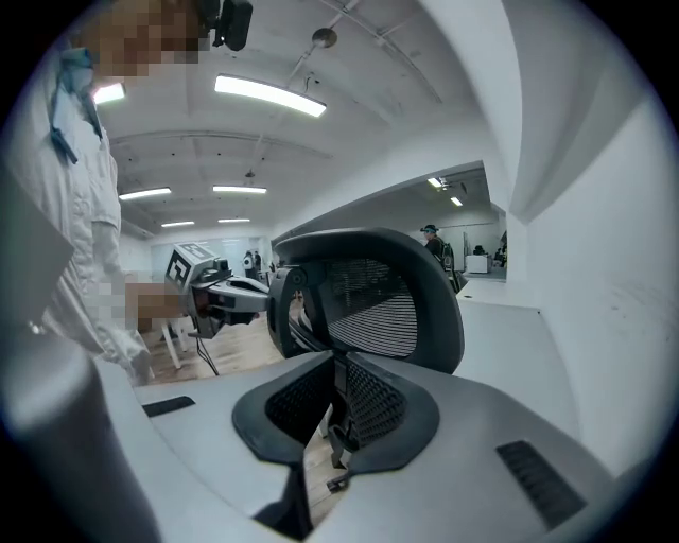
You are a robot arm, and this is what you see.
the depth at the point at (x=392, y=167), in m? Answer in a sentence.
The z-distance from the camera to the point at (x=392, y=167) is 2.344 meters.
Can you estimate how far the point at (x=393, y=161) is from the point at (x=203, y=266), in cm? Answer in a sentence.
A straight line from the point at (x=203, y=266) to the point at (x=393, y=161) would be 299.6 centimeters long.
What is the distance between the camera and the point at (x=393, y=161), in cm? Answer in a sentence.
The distance between the lens and the point at (x=393, y=161) is 231.4 centimeters.
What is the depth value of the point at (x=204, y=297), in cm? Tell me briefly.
The point at (x=204, y=297) is at a depth of 20.5 centimeters.
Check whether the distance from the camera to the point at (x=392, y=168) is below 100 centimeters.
No.
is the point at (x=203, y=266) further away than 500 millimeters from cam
No.
